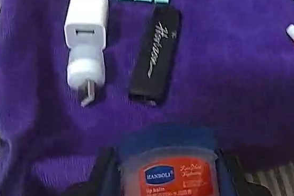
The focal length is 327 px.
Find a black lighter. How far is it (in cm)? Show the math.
Location: (156, 55)
Endpoints: (139, 50), (175, 58)
Apparent size = √((175 - 139)² + (58 - 50)²) = 37 px
Physical size ≈ 2.4 cm
Distance = focal length × physical size / apparent size = 327 × 2.4 / 37 = 21.2 cm
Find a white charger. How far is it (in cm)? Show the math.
Location: (86, 36)
Endpoints: (69, 49), (103, 50)
Apparent size = √((103 - 69)² + (50 - 49)²) = 34 px
Physical size ≈ 2.2 cm
Distance = focal length × physical size / apparent size = 327 × 2.2 / 34 = 21.2 cm
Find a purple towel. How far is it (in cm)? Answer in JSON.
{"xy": [224, 45], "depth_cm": 24.1}
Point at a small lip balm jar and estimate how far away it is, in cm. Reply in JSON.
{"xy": [170, 186], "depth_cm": 10.5}
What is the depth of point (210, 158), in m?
0.11
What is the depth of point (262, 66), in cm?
23.5
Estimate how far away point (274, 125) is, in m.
0.21
